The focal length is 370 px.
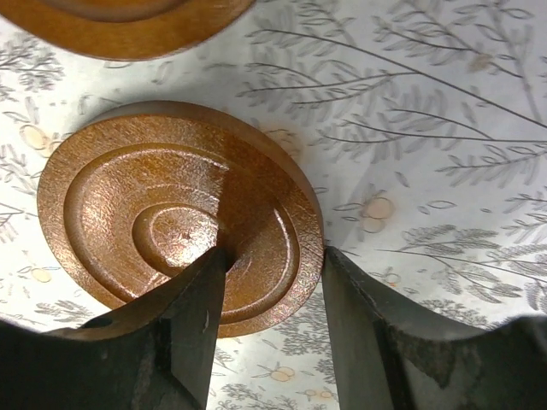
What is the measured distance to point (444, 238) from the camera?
0.141 meters

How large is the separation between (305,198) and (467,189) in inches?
2.23

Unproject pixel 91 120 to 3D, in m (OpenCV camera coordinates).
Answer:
(-0.063, -0.030, 0.128)

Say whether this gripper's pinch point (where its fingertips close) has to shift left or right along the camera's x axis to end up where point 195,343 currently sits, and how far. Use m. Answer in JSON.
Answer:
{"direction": "left", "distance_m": 0.020}

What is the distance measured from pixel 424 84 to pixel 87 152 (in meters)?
0.111

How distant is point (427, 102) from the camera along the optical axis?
11.3cm

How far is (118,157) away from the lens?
0.127 meters

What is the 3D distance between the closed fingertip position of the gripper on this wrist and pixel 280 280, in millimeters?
12

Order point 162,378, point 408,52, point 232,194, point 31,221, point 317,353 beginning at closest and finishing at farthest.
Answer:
point 162,378
point 408,52
point 232,194
point 31,221
point 317,353

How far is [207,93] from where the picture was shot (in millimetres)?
119

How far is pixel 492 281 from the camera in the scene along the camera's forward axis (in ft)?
0.492

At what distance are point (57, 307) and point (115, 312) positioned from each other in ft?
0.442

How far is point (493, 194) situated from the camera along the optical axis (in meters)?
0.128

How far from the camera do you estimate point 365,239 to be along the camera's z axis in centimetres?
14.5

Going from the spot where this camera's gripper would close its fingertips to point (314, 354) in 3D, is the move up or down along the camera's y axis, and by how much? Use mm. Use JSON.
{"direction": "down", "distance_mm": 57}

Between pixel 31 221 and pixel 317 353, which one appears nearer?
pixel 31 221

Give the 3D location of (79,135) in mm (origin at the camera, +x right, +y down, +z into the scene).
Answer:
(-65, -23, 123)

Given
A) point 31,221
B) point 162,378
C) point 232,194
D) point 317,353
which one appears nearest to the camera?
point 162,378

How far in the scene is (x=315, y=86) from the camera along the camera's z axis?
11.4 cm

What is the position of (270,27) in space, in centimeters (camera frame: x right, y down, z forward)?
(-0.1, -5.1, 10.6)

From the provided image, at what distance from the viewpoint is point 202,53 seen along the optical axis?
0.368ft

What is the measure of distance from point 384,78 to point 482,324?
0.123 meters

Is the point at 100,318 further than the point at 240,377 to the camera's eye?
No

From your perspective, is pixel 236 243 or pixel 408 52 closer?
pixel 408 52

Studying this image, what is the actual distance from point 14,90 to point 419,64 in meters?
0.132

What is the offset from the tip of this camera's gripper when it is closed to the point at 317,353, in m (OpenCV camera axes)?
(0.023, 0.056, 0.040)
